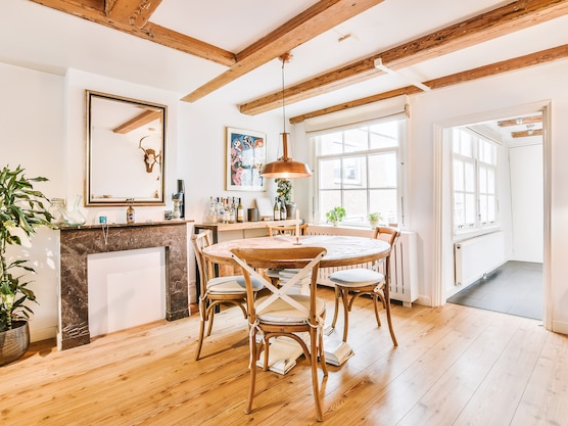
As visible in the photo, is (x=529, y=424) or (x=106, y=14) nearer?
(x=529, y=424)

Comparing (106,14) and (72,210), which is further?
(72,210)

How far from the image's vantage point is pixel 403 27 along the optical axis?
2.21m

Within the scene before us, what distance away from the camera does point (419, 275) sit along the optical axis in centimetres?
347

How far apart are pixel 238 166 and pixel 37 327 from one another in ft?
8.67

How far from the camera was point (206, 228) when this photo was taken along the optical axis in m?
3.47

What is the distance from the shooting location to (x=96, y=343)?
265 centimetres

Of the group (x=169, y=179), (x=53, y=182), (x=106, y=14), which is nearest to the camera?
(x=106, y=14)

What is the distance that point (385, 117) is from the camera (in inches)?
143

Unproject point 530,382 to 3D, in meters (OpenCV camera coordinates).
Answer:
(1.59, 1.09, 1.92)

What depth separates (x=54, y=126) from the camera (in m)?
2.79

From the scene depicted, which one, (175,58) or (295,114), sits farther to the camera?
(295,114)

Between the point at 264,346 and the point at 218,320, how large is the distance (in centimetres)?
137

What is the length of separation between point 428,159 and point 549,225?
1.26m

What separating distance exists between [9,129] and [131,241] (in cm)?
134

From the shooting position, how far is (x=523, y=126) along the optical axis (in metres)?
4.98

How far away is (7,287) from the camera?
7.52ft

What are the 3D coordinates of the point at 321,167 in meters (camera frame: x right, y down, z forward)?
(0.57, -0.70, 4.59)

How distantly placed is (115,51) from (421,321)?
3618mm

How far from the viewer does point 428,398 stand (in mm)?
1786

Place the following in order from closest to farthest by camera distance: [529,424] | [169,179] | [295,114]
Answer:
[529,424]
[169,179]
[295,114]

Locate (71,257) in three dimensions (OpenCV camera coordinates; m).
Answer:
(-1.80, 0.38, 2.59)

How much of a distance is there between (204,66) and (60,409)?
8.83 ft
